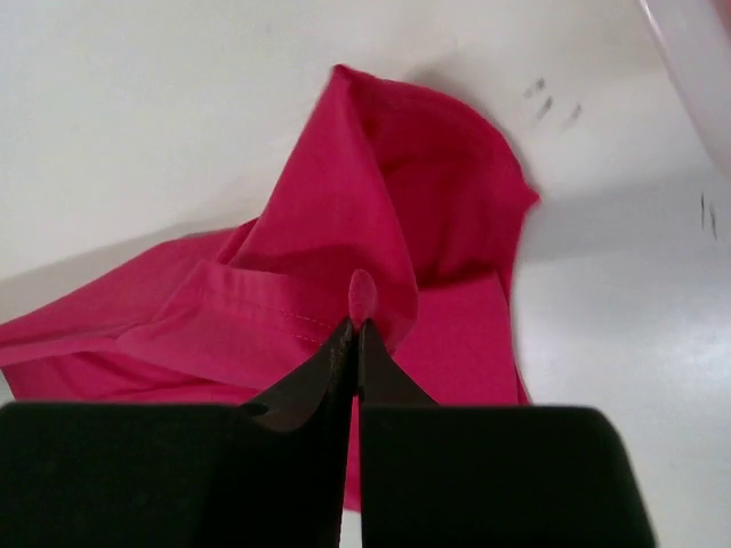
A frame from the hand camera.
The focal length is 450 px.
**Question:** If I'm looking through this camera, how far away is the spot at (493,329) in mm? Tell me briefly.
**Answer:** It's roughly 256 mm from the lens.

**Question:** Camera-to-spot at (656,426) range in mm? Tell me briefly.
**Answer:** 241 mm or so.

**Question:** is the spot at (420,57) nearer to camera compared to the spot at (391,388)
(yes/no)
**Answer:** no

**Question:** How far away from the viewer does the spot at (134,371) sit in mm? Tell me briefly.
**Answer:** Somewhere near 370 mm.

**Question:** What's the depth to the spot at (482,250) in mm? Tell me briefly.
**Answer:** Around 246 mm.

**Question:** Find the distance between the spot at (224,340) and the camera. (Unit: mm) Tell me briefly.
**Answer:** Approximately 269 mm.

**Question:** Can you estimate how far the spot at (656,426) is from the spot at (420,57) in mm? Tell me briefly.
**Answer:** It's about 235 mm.

